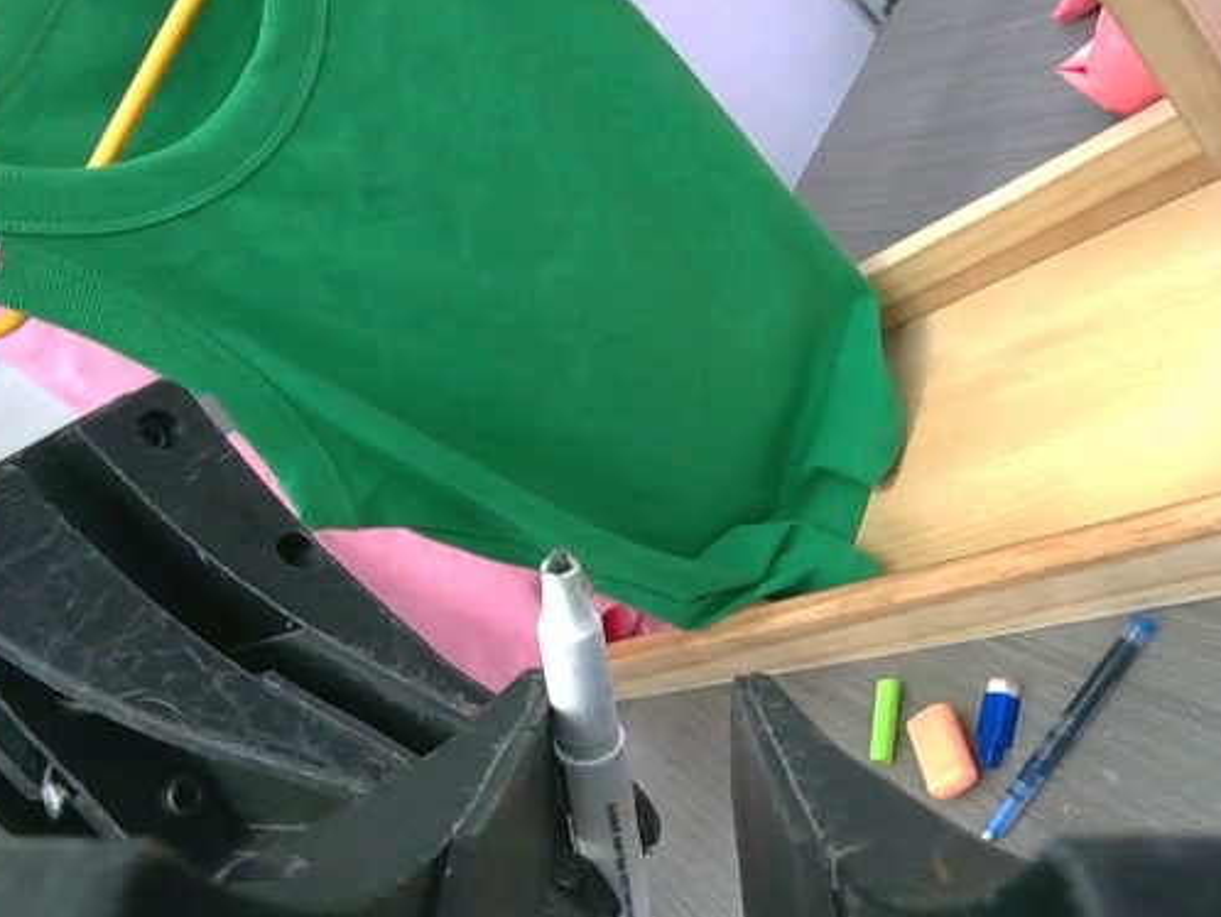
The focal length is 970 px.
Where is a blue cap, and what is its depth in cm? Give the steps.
Location: (999, 719)
Edge pixels: (989, 771), (1004, 679)
Size in pixels = √((1004 − 989)² + (771 − 679)²) = 93 px
Actual size ≈ 4.1 cm
Distance from the camera = focal length × actual size / size in pixels = 970 × 4.1 / 93 = 42.8 cm
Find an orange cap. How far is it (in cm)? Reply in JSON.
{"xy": [945, 751], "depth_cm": 43.3}
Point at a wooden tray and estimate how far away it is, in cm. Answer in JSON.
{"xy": [1163, 440], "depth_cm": 42.6}
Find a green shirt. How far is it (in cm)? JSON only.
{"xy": [501, 246], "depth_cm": 42.4}
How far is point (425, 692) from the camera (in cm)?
16.0
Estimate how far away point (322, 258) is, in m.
0.384
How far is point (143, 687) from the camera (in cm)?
14.7
